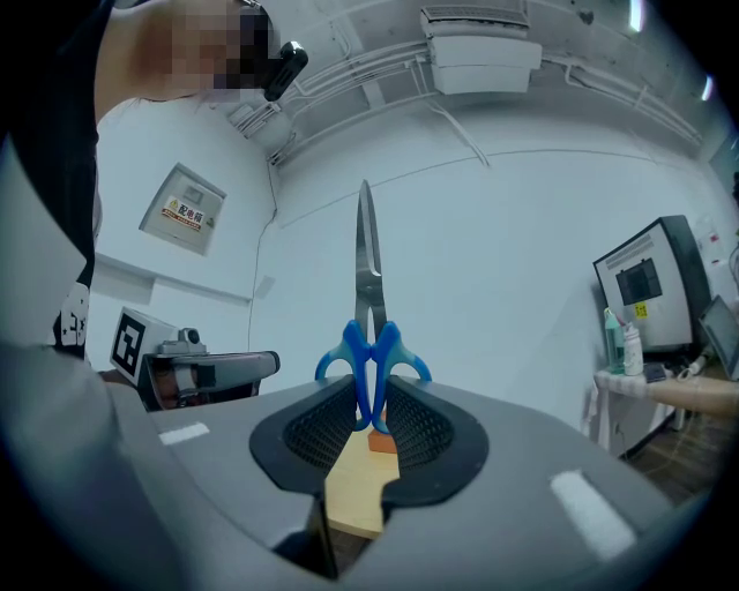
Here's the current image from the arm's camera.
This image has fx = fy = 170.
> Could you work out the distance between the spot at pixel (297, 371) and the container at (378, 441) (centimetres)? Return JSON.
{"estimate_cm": 72}
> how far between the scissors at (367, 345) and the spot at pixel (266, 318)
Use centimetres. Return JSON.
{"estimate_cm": 138}
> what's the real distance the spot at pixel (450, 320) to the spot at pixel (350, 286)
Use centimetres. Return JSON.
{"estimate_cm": 58}
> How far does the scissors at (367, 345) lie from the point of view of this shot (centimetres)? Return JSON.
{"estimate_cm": 10}
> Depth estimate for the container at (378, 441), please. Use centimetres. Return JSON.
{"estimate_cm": 46}
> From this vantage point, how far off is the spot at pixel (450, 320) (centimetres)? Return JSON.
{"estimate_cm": 76}
